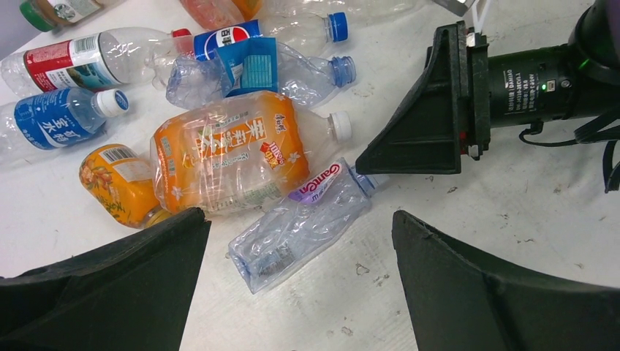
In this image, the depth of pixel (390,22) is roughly 38.1 centimeters.
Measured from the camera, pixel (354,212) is 32.5 centimeters away.
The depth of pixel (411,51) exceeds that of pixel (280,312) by 4.9 centimeters.
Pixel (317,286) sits 31.8 centimeters from the camera.
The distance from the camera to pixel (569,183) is 30.2 centimeters.
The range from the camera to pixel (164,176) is 29.9 centimeters.
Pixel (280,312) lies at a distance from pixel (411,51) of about 32.3 centimeters.
